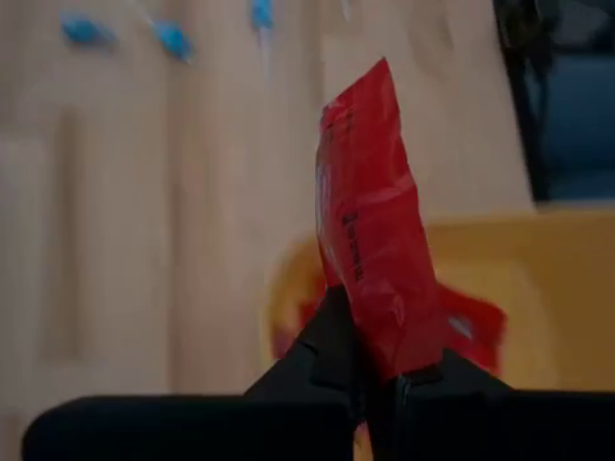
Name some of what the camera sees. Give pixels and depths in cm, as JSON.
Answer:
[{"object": "flat red packet", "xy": [376, 250], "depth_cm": 7.6}]

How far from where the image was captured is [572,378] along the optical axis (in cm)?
33.7

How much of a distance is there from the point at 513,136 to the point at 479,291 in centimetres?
16.4

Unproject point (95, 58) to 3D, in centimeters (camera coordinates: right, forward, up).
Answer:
(-17.9, 34.8, 14.6)

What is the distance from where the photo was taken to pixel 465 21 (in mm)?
432

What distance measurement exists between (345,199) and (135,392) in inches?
11.16

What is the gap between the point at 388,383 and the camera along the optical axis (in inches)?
2.68

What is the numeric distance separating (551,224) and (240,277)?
0.746ft

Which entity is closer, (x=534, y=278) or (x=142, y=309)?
(x=142, y=309)

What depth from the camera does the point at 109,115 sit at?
0.34 meters

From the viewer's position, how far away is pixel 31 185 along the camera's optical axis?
0.32 meters

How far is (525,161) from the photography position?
0.41 metres

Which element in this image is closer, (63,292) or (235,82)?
(63,292)

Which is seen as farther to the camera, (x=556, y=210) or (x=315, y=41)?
(x=315, y=41)

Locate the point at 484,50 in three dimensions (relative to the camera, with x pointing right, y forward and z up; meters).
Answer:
(0.184, 0.428, 0.187)

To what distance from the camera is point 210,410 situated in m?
0.04

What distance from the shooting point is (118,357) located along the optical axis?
303mm

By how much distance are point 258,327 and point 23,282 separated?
0.18 meters
